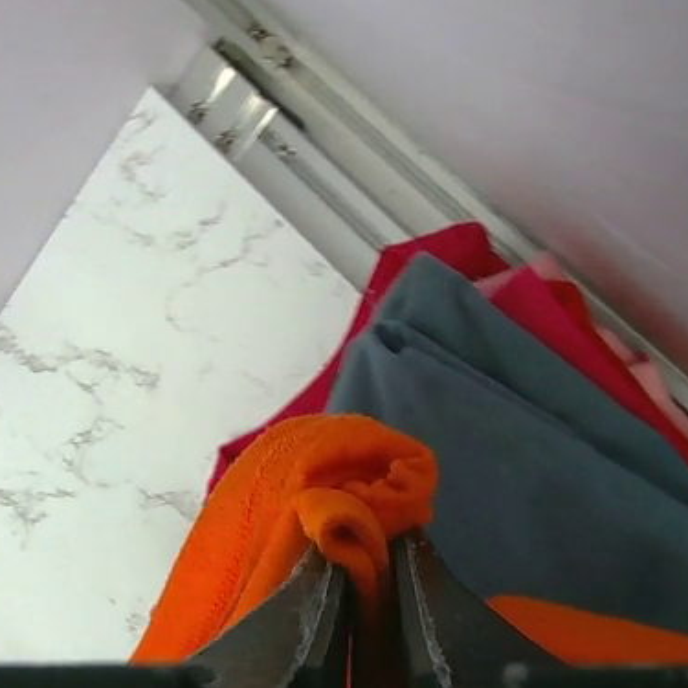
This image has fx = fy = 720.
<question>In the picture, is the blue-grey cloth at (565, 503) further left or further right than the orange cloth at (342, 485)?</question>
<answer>right</answer>
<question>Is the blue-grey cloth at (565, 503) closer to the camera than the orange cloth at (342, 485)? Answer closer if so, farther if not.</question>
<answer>farther</answer>
